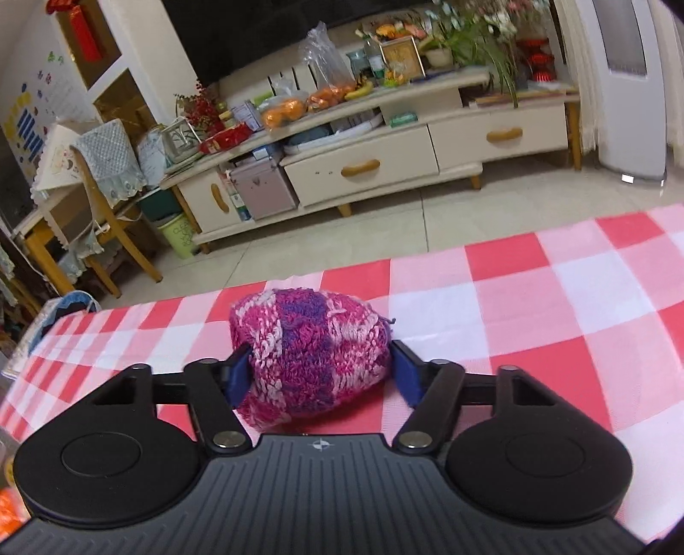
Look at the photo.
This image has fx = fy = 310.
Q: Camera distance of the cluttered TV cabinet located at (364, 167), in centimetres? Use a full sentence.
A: From the viewpoint of this photo, the cluttered TV cabinet located at (364, 167) is 109.6 centimetres away.
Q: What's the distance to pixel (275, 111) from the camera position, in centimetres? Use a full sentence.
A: Seen from the camera, pixel (275, 111) lies at a depth of 107.0 centimetres.
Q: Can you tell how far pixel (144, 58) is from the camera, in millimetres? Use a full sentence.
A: From the viewpoint of this photo, pixel (144, 58) is 1186 millimetres away.
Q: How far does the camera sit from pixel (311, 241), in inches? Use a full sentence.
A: The distance between the lens and pixel (311, 241) is 47.8 inches.
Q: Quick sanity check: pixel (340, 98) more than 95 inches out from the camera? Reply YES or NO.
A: NO.
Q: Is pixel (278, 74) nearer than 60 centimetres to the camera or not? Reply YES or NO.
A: NO.
